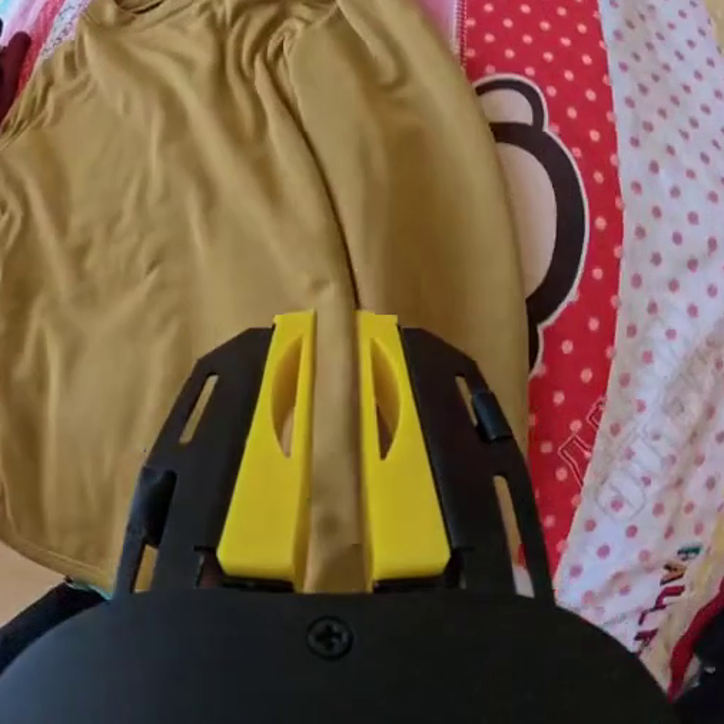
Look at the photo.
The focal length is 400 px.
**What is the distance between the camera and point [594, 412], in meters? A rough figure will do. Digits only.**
0.28

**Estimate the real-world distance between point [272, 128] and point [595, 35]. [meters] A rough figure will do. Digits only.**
0.32

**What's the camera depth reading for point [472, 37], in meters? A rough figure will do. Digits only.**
0.28

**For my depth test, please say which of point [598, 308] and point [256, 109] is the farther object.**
point [256, 109]

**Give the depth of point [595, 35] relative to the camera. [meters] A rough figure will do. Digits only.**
0.25

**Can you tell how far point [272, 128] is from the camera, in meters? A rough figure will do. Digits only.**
0.31

